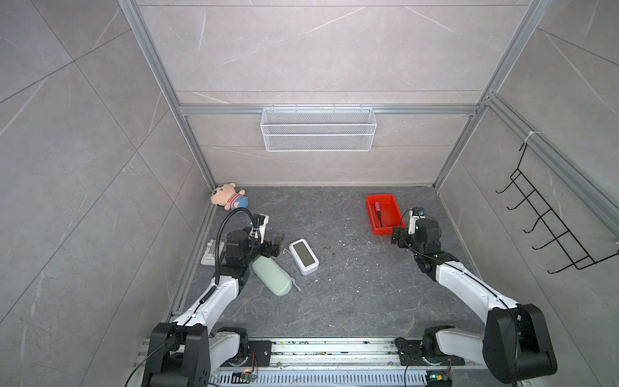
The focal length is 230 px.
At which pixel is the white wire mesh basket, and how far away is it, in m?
(280, 133), 0.902 m
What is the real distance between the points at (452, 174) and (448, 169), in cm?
4.3
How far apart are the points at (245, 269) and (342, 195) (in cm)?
67.6
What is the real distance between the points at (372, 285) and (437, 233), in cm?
35.0
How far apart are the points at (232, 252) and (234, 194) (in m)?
0.512
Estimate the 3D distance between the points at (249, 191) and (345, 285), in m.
0.677
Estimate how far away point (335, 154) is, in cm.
113.4
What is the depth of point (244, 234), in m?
0.671
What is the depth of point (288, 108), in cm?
91.5
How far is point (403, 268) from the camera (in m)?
0.944
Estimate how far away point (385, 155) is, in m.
1.139
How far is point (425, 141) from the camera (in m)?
1.077
